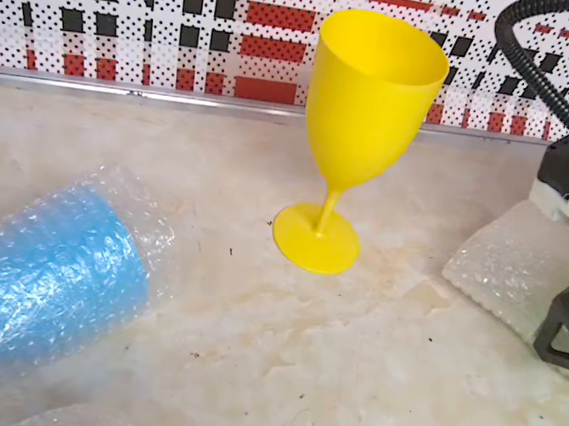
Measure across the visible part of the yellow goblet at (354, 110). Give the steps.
Actual size ≈ 18.4 cm
Opposite edges: (284, 254), (398, 20)
Apparent size = √((398 - 284)² + (254 - 20)²) = 260 px
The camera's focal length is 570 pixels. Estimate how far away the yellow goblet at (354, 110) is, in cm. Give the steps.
Depth = focal length × actual size / apparent size = 570 × 18.4 / 260 = 40.3 cm
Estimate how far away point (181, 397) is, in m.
0.37
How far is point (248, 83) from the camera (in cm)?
62.0
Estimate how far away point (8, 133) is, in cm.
47.7
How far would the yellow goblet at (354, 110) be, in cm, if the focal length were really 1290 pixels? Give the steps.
Depth = focal length × actual size / apparent size = 1290 × 18.4 / 260 = 91.3 cm
